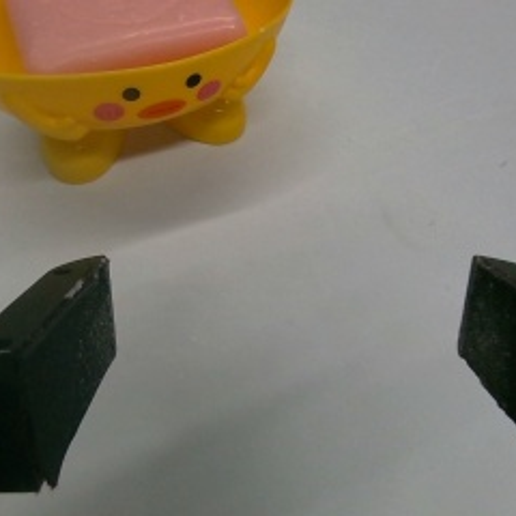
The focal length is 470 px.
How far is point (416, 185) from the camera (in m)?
0.204
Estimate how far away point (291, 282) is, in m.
0.174
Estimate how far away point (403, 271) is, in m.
0.181
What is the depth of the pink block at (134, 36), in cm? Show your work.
Actual size: about 7.4 cm
Opposite edges: (16, 36), (241, 36)
Size in pixels = 241 - 16 = 225 px
Depth = focal length * actual size / size in pixels = 470 * 7.4 / 225 = 15.5 cm
